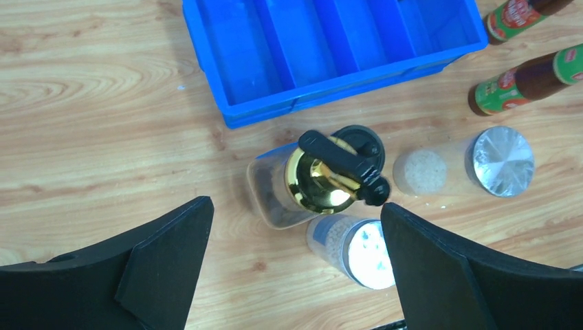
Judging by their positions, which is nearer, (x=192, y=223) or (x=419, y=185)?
(x=192, y=223)

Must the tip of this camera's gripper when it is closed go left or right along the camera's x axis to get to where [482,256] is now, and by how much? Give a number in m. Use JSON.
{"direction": "right", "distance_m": 0.050}

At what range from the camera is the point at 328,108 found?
1.349 feet

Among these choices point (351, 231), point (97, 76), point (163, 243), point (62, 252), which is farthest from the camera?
point (97, 76)

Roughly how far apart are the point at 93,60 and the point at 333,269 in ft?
1.310

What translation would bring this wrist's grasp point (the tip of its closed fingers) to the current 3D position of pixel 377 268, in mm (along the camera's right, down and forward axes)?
(68, 65, 97)

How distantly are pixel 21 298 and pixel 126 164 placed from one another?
0.343 metres

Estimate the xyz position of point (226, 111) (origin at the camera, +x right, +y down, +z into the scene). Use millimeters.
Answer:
(-71, -58, 299)

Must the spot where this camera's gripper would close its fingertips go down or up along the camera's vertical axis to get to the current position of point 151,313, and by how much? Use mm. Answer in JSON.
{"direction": "down", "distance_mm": 26}

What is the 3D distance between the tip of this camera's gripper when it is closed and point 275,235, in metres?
0.243

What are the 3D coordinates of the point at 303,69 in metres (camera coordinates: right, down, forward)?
(0.009, -0.135, 0.407)

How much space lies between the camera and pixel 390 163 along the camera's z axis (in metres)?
0.422

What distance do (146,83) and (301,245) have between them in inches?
11.14

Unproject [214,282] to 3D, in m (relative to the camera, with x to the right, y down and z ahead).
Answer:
(-0.101, 0.139, 0.361)

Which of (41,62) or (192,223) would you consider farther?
(41,62)

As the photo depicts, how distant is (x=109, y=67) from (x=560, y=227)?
0.697 metres

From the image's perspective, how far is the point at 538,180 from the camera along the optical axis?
1.545 ft

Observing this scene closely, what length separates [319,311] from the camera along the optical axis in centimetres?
38.3

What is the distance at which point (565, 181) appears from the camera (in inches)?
18.94

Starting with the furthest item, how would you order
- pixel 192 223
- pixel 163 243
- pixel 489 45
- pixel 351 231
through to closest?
pixel 489 45 > pixel 351 231 > pixel 192 223 > pixel 163 243

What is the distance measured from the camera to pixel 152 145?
0.361 m

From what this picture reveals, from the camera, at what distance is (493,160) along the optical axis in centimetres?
27.5

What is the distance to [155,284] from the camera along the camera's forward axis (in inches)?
3.57

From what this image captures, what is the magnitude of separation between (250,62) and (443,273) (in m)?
0.367

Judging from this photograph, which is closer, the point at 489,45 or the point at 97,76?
the point at 97,76

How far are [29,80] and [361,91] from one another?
40.8 centimetres

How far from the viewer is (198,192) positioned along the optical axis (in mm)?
367
